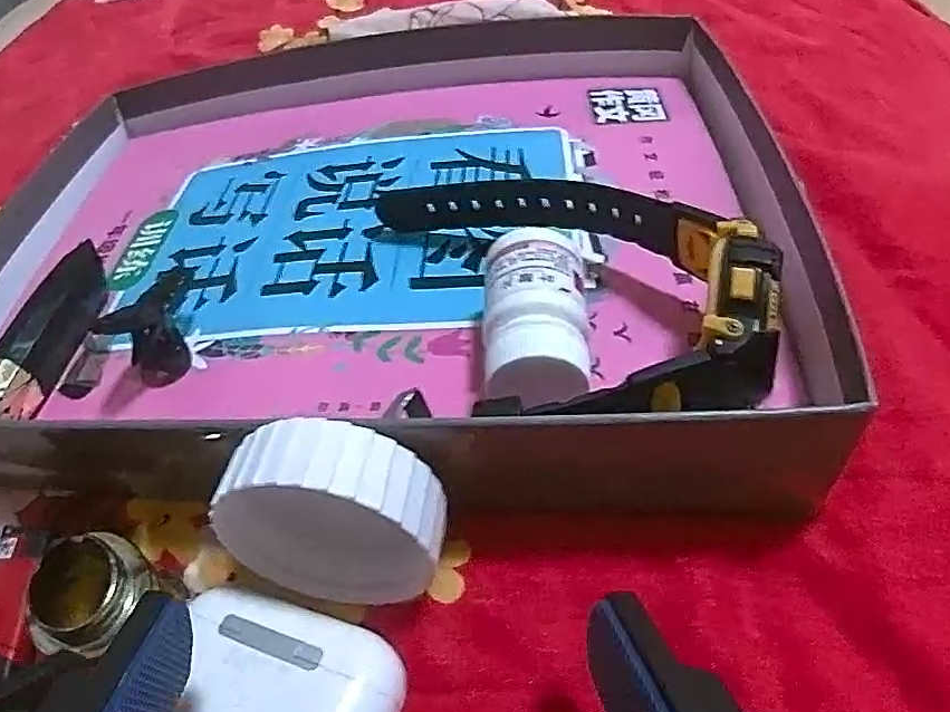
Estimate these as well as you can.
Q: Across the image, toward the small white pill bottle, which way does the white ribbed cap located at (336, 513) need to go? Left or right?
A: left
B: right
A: B
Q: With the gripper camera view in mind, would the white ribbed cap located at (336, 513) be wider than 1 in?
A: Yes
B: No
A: A
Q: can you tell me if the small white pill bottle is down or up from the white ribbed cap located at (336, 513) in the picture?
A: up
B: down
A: A
